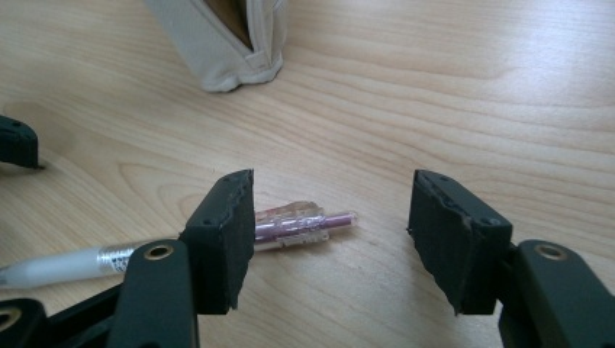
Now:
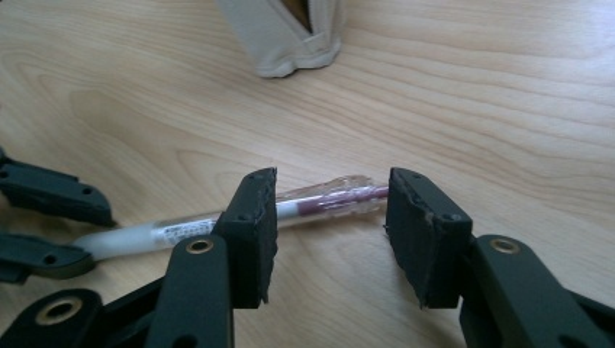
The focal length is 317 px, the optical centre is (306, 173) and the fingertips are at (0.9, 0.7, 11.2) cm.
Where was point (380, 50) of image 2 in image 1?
[319, 67]
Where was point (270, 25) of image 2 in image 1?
[211, 42]
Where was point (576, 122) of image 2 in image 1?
[487, 133]
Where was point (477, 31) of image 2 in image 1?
[404, 52]
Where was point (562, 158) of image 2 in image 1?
[470, 165]
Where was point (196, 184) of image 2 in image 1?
[137, 197]
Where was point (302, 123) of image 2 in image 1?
[244, 136]
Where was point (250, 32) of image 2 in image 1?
[192, 49]
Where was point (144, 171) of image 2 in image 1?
[83, 185]
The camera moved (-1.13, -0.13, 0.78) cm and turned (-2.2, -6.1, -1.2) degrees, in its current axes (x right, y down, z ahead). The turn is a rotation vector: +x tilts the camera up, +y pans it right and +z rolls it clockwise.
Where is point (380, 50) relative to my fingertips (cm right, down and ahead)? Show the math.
Same point in image 1: (319, 67)
Lens distortion: small
Without the rotation = (319, 67) rotated by (2.2, 6.1, 1.2) degrees = (356, 53)
Disparity in x = 356 - 380 = -24 px
Pixels from centre = 356 - 306 = 50 px
Depth = (focal length × move right - pixels from centre × move ahead) / disparity = (317 × (-1.13) - 50 × 0.78) / (-24) = (-358.21 - 39) / (-24) = -397.21 / (-24) = 16.6 cm
Right of the camera = (x - centre x) × depth / focal length = (380 - 306) × 16.6 / 317 = 3.9 cm
Down from the camera = (y - centre y) × depth / focal length = (50 - 173) × 16.6 / 317 = -6.4 cm
From the fingertips = (right, down, depth) - fingertips = (3.9, -6.4, 16.6) - (0.9, 0.7, 11.2) = (3.0, -7.1, 5.4) cm
Between the fingers? no
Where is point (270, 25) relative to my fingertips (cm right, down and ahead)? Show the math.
Same point in image 1: (211, 42)
Lens distortion: small
Without the rotation = (211, 42) rotated by (2.2, 6.1, 1.2) degrees = (248, 29)
Disparity in x = 248 - 270 = -22 px
Pixels from centre = 248 - 306 = -58 px
Depth = (focal length × move right - pixels from centre × move ahead) / disparity = (317 × (-1.13) - (-58) × 0.78) / (-22) = (-358.21 - (-45.24)) / (-22) = -312.97 / (-22) = 14.2 cm
Right of the camera = (x - centre x) × depth / focal length = (270 - 306) × 14.2 / 317 = -1.6 cm
Down from the camera = (y - centre y) × depth / focal length = (25 - 173) × 14.2 / 317 = -6.6 cm
From the fingertips = (right, down, depth) - fingertips = (-1.6, -6.6, 14.2) - (0.9, 0.7, 11.2) = (-2.5, -7.3, 3.0) cm
Between the fingers? no
